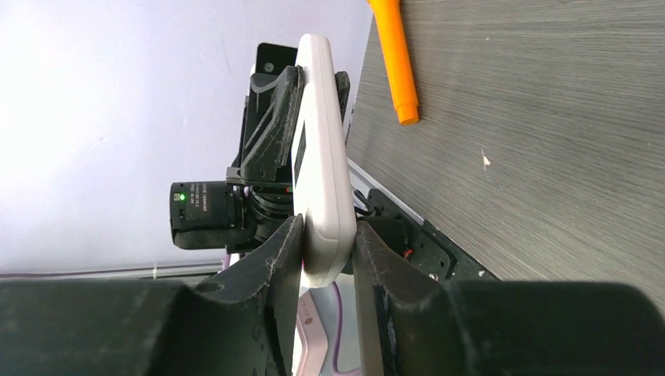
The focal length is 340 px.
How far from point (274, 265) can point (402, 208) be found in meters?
0.402

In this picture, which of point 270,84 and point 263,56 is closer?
point 270,84

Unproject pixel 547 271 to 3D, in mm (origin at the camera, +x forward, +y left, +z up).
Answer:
(286, -182, -70)

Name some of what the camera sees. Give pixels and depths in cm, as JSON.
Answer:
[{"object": "remote control", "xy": [321, 180], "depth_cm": 12.8}]

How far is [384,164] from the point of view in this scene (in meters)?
0.523

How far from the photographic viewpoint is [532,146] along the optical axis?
0.989ft

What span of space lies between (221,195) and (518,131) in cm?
27.8

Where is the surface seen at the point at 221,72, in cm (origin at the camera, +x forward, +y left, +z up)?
(58.5, 19.6, 20.2)

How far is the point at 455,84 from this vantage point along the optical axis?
0.389m

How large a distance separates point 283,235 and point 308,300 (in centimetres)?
69.5

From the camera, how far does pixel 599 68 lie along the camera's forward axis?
253 millimetres

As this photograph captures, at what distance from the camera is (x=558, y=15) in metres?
0.282

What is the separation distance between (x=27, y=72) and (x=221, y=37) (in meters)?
0.284

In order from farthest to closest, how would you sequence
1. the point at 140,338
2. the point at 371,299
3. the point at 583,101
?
the point at 583,101, the point at 371,299, the point at 140,338

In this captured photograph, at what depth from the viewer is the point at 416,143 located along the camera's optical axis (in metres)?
0.451

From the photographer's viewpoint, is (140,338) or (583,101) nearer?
(140,338)

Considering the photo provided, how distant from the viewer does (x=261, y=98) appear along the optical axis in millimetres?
237

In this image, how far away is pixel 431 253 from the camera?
0.407 meters
